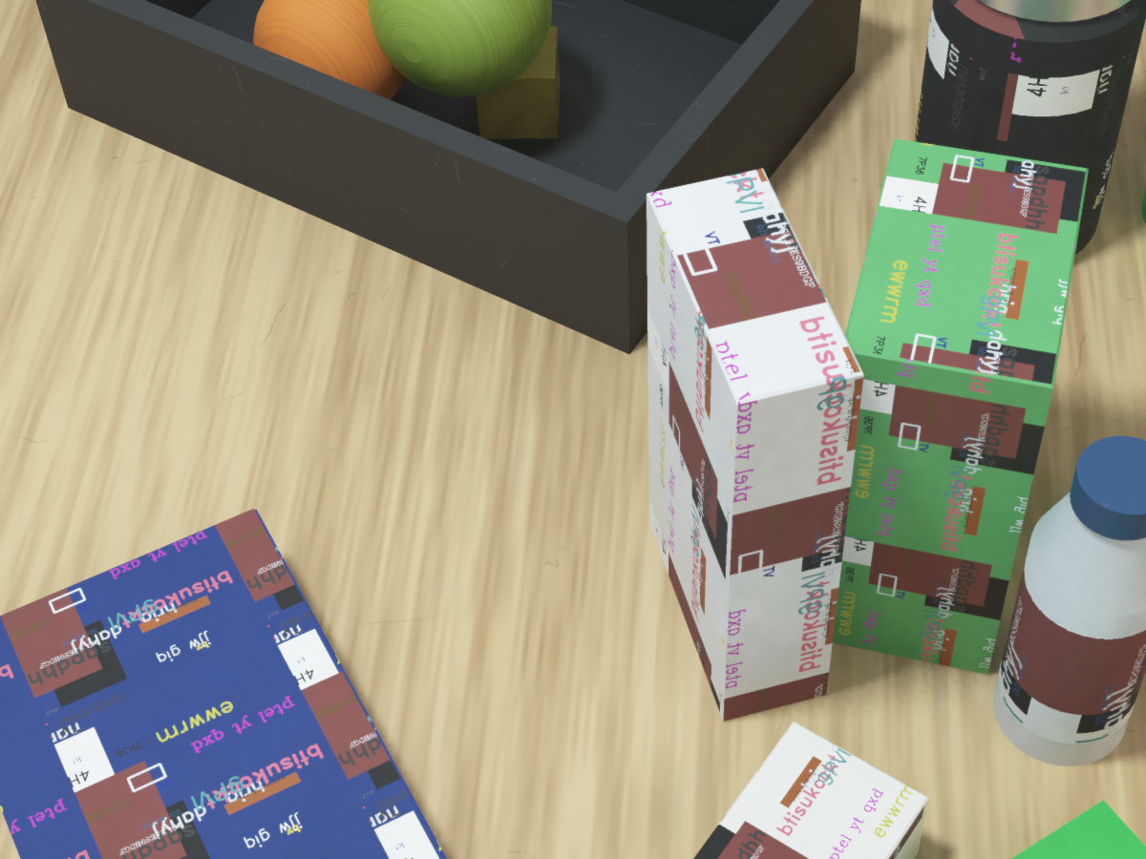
What's the camera depth reading for the bottle @ (1080,615)? Answer: 24.6 inches.
When you look at this picture and think about how far things are from the camera, which would you say is nearer, the box @ (747,438) or the point at (963,49)? Answer: The box @ (747,438).
When you look at this photo, can you tell me which of the two, the point at (782,249) or the point at (787,698), is positioned farther away from the camera that took it? Answer: The point at (787,698).
What is the depth value of the point at (535,51)? Answer: 32.9 inches.
Where along the depth axis is the point at (915,837), counting from the camera? Answer: 25.8 inches.
What's the distance to the point at (775,551) from the camera position? Answer: 25.0 inches.
Work out how far the point at (227,779) is from the camera's viewpoint. Answer: 25.9 inches.
